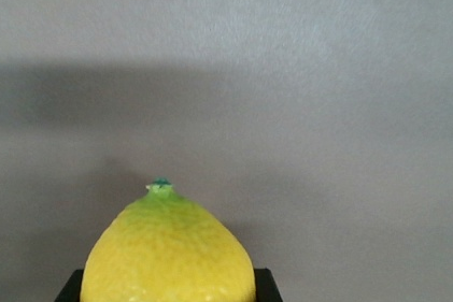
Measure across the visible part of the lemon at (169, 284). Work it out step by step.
Actual size ≈ 5.4 cm
Opposite edges: (82, 284), (254, 284)
Size in the image = 254 − 82 = 172 px
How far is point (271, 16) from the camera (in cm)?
18.2
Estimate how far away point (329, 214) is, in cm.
20.1
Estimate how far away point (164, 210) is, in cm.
14.4
